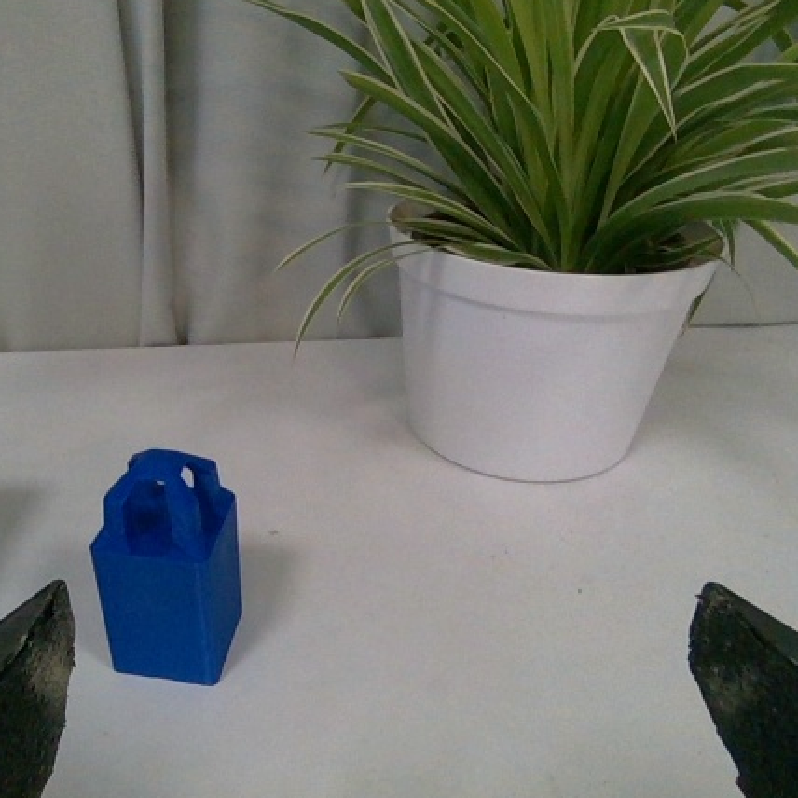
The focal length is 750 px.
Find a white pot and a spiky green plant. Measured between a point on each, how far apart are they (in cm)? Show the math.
White pot: pixel (532, 366), depth ≈ 39.5 cm
Spiky green plant: pixel (569, 123), depth ≈ 35.8 cm
Gap across the image ≈ 11.5 cm
Depth gap = 39.5 - 35.8 = 3.7 cm
Total distance = √(gap across the image² + depth gap²) = √(11.5² + 3.7²) = 12.1 cm
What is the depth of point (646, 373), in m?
0.414
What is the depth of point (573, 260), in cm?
40.4
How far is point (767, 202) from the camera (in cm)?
30.6
